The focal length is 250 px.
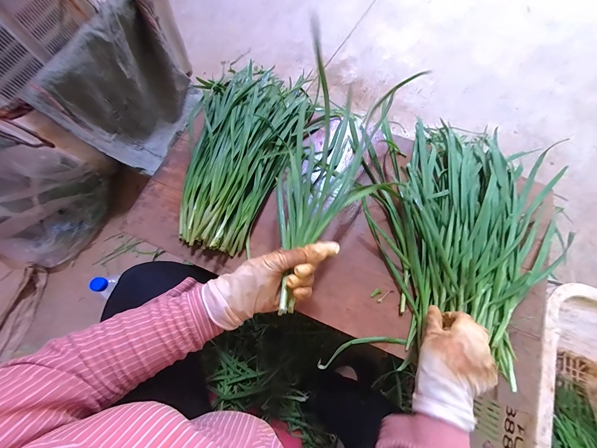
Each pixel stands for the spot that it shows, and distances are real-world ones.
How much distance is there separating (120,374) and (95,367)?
2.5 cm

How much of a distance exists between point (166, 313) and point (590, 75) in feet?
5.73

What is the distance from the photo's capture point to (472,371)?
0.972 ft

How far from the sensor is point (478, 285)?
0.40 metres

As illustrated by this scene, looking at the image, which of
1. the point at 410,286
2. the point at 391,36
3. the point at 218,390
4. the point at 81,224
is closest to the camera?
the point at 410,286

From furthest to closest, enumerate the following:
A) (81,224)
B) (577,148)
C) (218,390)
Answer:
(577,148), (81,224), (218,390)

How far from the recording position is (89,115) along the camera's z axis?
26.99 inches

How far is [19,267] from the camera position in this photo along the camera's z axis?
74.1cm

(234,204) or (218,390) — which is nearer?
(234,204)

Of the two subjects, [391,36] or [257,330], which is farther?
[391,36]

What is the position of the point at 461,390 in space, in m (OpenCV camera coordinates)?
(0.186, 0.190, 0.287)

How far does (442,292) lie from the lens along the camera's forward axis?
16.10 inches

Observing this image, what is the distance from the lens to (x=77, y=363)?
0.25 m

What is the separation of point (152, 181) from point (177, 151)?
0.280ft

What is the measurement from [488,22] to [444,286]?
1.46 m

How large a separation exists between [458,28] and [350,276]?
1.40m

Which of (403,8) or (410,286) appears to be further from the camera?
(403,8)

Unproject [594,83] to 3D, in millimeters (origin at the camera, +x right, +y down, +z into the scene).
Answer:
(1239, -591, 1055)

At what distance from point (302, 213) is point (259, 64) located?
1047 mm

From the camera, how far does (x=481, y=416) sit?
503 millimetres

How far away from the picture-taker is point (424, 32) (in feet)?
3.86

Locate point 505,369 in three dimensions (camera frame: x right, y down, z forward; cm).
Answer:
(31.3, 21.9, 38.0)

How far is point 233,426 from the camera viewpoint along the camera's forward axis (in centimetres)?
33.8
